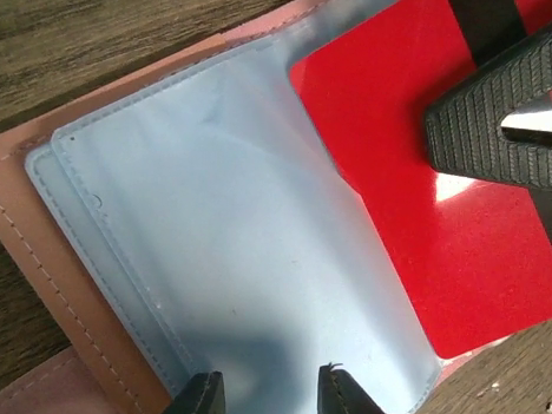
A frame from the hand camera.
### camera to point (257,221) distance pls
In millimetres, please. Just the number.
99

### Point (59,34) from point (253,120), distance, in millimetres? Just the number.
42

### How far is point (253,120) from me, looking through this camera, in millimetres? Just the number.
99

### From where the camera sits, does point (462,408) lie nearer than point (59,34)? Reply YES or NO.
NO.

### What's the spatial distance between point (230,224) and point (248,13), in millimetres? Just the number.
49

